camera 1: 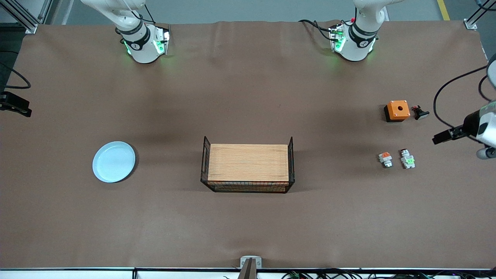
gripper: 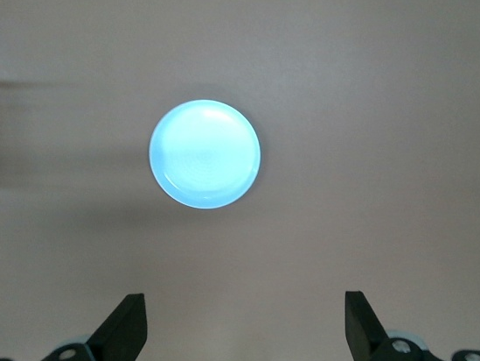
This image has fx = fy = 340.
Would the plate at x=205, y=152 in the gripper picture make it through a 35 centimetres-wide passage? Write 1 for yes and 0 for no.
1
